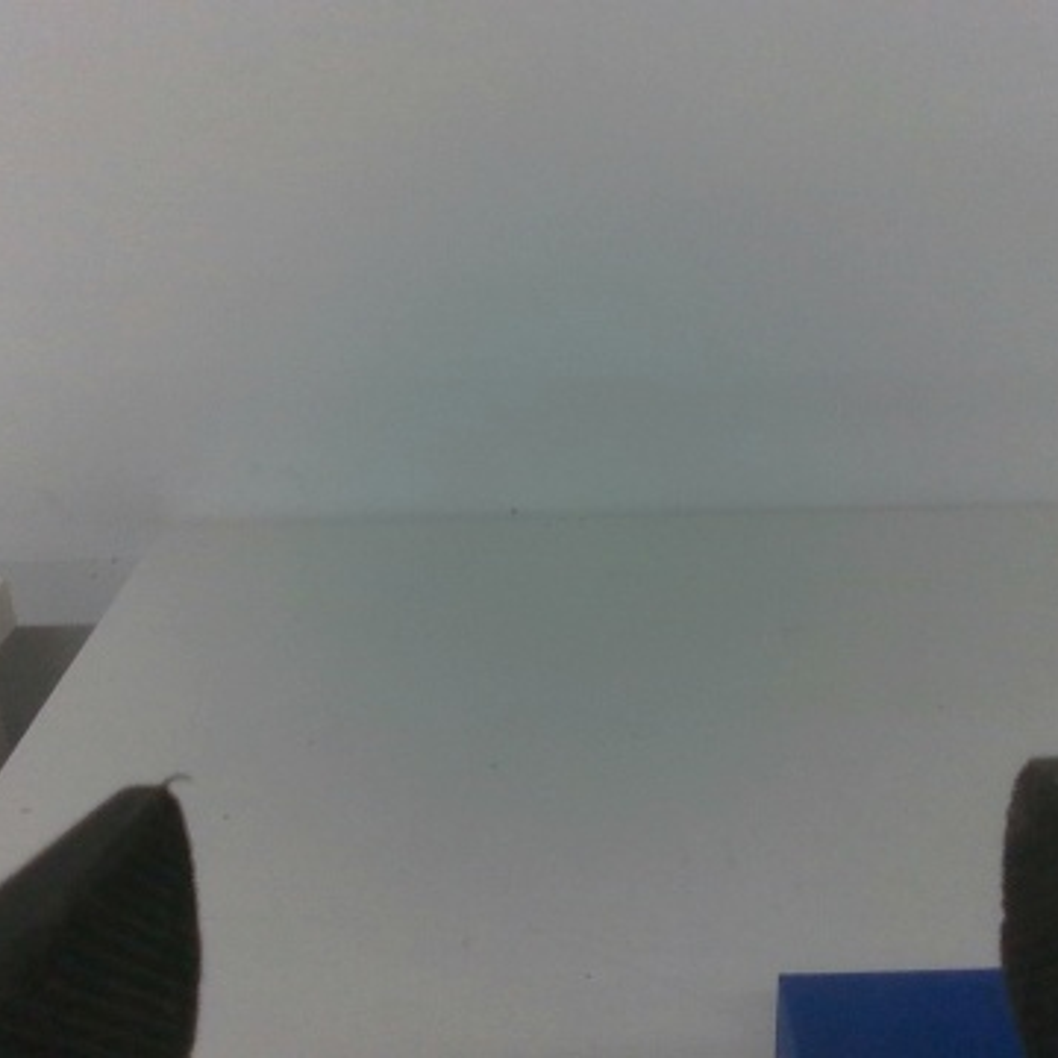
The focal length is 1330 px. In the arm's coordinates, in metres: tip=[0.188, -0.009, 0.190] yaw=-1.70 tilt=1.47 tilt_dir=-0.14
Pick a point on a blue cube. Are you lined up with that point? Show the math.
Blue cube: at (903, 1012)
Where the gripper would land if lowered vertically: below the picture
Offset right in the picture ≈ 0.077 m
Offset up in the picture ≈ 0.127 m
Picture right, in the arm's axes = (cos(yaw), sin(yaw)) = (cos(-1.70), sin(-1.70)) = (-0.129, -0.992)
Picture up, in the arm's axes = (-sin(yaw), cos(yaw)) = (0.992, -0.129)
Move = offset right × picture right + offset up × picture up = 0.077 × (-0.129, -0.992) + 0.127 × (0.992, -0.129) = (0.116, -0.093) m
New position = tip + move = (0.188, -0.009) + (0.116, -0.093) = (0.304, -0.102) m
Length of the move = √(0.116² + (-0.093)²) = 0.149 m
Lined up (within 0.02 m)? 0.149 ≥ 0.02, so no
